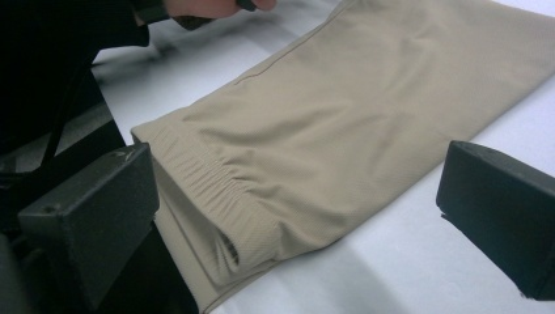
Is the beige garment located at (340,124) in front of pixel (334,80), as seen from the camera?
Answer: Yes.
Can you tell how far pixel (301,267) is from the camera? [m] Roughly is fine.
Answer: Pixel (301,267) sits about 0.15 m away.
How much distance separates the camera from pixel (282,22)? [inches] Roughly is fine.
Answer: It's roughly 12 in from the lens.
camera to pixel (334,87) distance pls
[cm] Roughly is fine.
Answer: Roughly 23 cm.
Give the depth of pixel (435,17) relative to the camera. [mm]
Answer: 269 mm or so.
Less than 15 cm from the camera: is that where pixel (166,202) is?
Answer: No.
